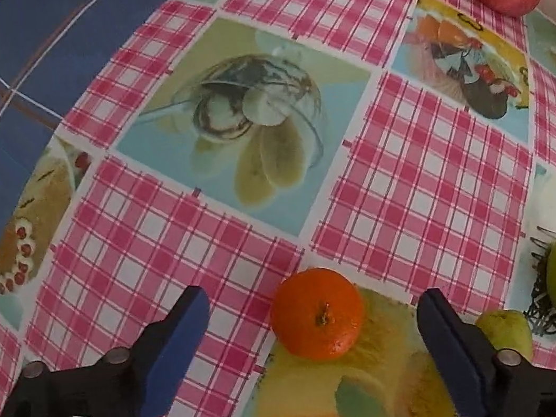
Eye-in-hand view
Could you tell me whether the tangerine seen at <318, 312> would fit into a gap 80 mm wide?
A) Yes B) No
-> A
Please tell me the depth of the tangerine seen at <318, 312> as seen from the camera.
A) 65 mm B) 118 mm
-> B
